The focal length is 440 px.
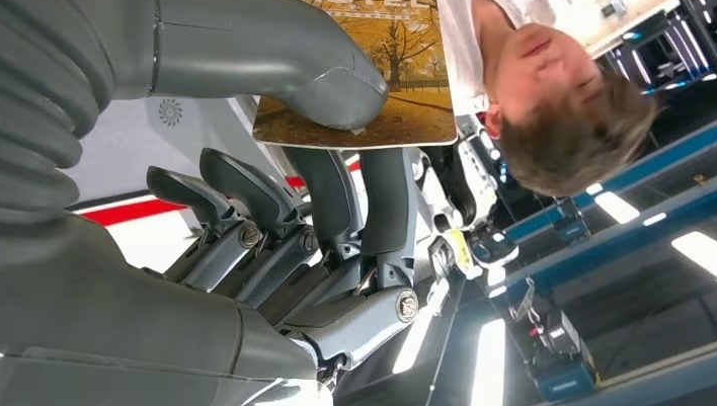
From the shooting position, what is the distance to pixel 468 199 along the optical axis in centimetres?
179.4

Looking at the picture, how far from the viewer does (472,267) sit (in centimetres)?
194.2

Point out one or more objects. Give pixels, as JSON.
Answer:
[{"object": "room key card", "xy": [405, 71]}, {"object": "person", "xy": [548, 91]}]

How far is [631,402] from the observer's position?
70.31 inches

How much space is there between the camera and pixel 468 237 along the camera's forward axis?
193.9 centimetres

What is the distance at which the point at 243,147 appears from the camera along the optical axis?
4.457 feet

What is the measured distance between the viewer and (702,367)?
1.669 metres

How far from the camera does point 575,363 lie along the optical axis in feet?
5.810
